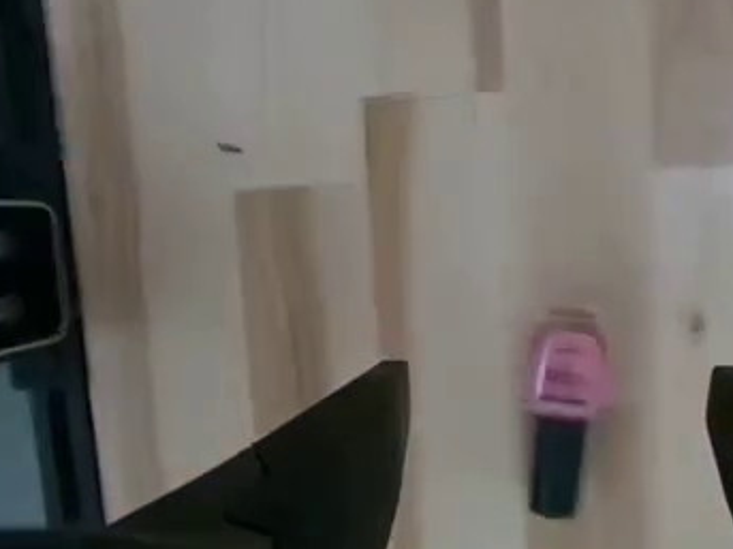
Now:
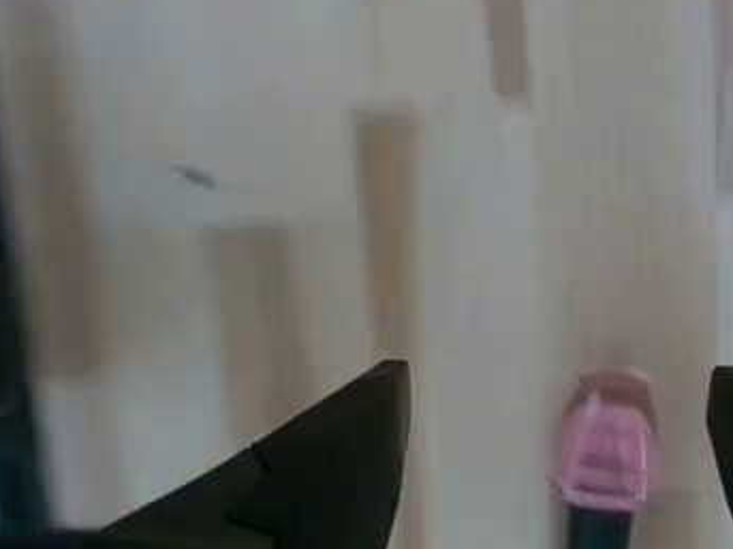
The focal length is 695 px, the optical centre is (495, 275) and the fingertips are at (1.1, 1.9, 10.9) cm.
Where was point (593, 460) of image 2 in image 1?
[554, 377]
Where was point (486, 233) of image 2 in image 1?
[468, 198]
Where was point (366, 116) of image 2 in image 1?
[372, 103]
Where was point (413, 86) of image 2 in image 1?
[409, 78]
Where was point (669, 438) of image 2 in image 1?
[617, 360]
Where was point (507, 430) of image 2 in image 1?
[484, 358]
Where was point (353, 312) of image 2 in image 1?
[358, 264]
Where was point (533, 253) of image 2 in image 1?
[505, 213]
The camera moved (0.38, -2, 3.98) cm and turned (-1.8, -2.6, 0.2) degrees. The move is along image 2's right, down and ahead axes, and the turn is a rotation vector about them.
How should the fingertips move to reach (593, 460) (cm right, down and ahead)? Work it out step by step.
Match in image 1: (554, 377)
Lens distortion: small
Corrected for the turn = (554, 377) rotated by (1.8, 2.6, -0.2) degrees = (586, 355)
Parallax in y = 355 - 460 = -105 px
Pixels from centre = 355 - 275 = 80 px
Depth = (focal length * move down - pixels from centre * move ahead) / parallax = (695 * (-2) - 80 * 3.98) / (-105) = (-1390 - 318.4) / (-105) = -1708.4 / (-105) = 16.3 cm
Right of the camera = (x - centre x) * depth / focal length = (593 - 495) * 16.3 / 695 = 2.3 cm
Down from the camera = (y - centre y) * depth / focal length = (460 - 275) * 16.3 / 695 = 4.3 cm
From the fingertips = (right, down, depth) - fingertips = (2.3, 4.3, 16.3) - (1.1, 1.9, 10.9) = (1.2, 2.4, 5.4) cm
Is that point where the fingertips would close? no
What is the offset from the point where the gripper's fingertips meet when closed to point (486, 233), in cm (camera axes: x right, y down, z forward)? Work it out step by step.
Match in image 1: (468, 198)
Lens distortion: small
Corrected for the turn = (468, 198) rotated by (1.8, 2.6, -0.2) degrees = (499, 176)
Parallax in y = 176 - 233 = -57 px
Pixels from centre = 176 - 275 = -99 px
Depth = (focal length * move down - pixels from centre * move ahead) / parallax = (695 * (-2) - (-99) * 3.98) / (-57) = (-1390 - (-394.02)) / (-57) = -995.98 / (-57) = 17.5 cm
Right of the camera = (x - centre x) * depth / focal length = (486 - 495) * 17.5 / 695 = -0.2 cm
Down from the camera = (y - centre y) * depth / focal length = (233 - 275) * 17.5 / 695 = -1.1 cm
From the fingertips = (right, down, depth) - fingertips = (-0.2, -1.1, 17.5) - (1.1, 1.9, 10.9) = (-1.3, -3.0, 6.6) cm
Is that point where the fingertips would close? no
